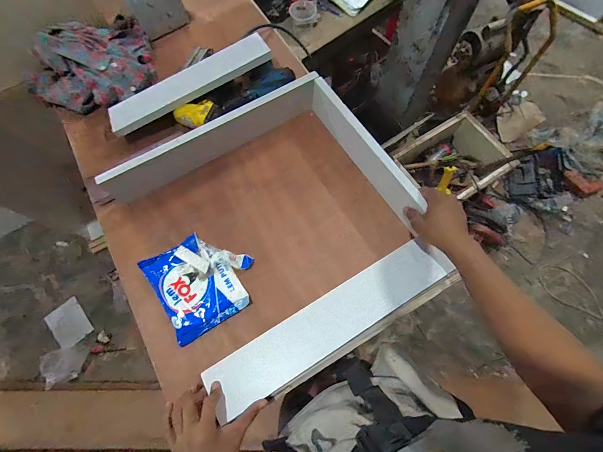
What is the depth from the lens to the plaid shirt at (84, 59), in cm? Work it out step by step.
Opposite edges: (28, 80), (156, 80)
Actual size across the view ~ 30.7 cm
Apparent size = 156 - 28 = 128 px
Focal length ~ 290 px
Distance = focal length * actual size / apparent size = 290 * 30.7 / 128 = 69.6 cm
